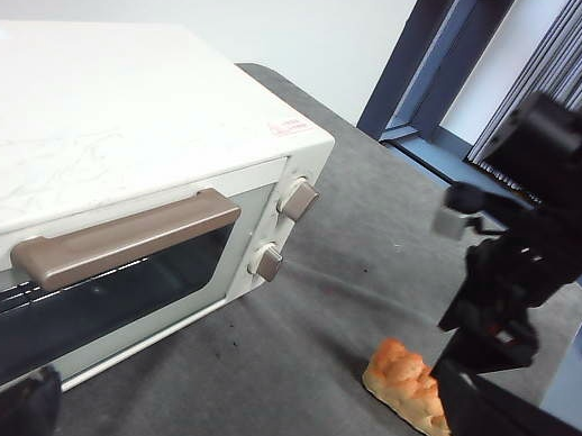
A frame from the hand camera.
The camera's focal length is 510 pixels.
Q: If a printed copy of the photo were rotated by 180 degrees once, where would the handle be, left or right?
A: Right.
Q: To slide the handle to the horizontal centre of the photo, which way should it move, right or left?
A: Right.
